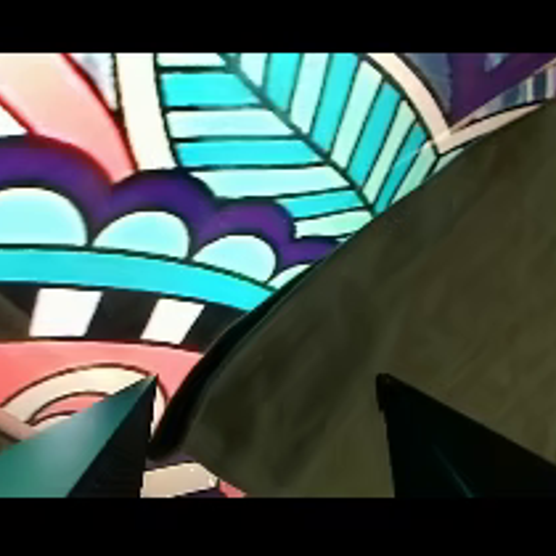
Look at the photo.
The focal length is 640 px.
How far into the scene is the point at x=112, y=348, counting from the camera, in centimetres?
About 16.7 centimetres.
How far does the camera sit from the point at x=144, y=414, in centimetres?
About 13.5 centimetres.
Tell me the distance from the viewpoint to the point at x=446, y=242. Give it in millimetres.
About 204 millimetres.
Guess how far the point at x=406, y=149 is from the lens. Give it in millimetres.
About 175 millimetres.
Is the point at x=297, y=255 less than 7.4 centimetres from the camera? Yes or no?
No.
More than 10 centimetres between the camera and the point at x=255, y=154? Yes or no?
Yes.
